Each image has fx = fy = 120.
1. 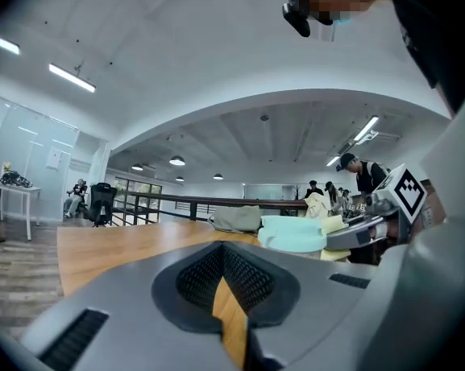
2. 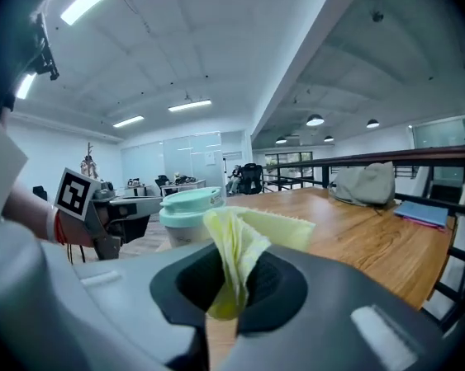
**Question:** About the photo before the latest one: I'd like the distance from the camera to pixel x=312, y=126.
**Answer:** approximately 3.30m

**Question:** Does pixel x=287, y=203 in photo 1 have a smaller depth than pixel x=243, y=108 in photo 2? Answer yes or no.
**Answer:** yes

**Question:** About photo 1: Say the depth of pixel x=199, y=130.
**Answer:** approximately 4.25m

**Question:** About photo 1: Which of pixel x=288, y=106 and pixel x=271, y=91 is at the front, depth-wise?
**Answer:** pixel x=271, y=91

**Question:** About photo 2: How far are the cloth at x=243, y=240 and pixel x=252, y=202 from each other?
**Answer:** approximately 0.71m

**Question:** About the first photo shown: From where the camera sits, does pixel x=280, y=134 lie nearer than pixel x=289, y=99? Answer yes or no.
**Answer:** no

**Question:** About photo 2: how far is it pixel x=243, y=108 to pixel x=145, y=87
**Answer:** approximately 3.31m

